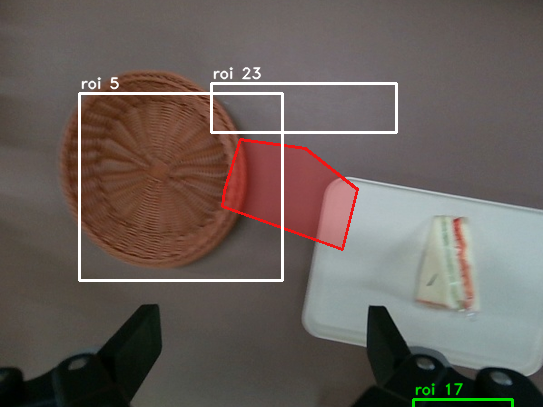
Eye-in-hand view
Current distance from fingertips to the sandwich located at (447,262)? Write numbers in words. forty-one centimetres
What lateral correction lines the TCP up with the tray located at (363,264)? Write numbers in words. right by thirteen centimetres
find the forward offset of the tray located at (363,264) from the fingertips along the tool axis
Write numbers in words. thirty-eight centimetres
